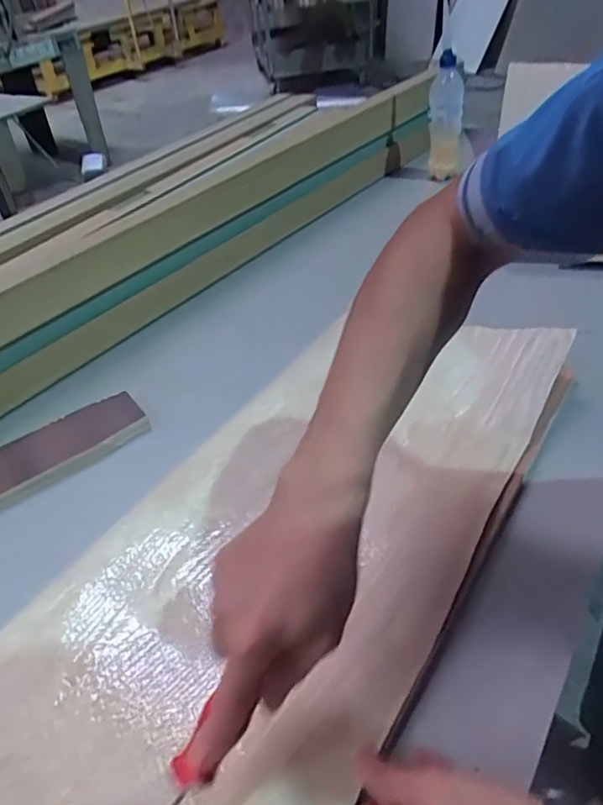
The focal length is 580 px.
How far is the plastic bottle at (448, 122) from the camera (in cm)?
117.3
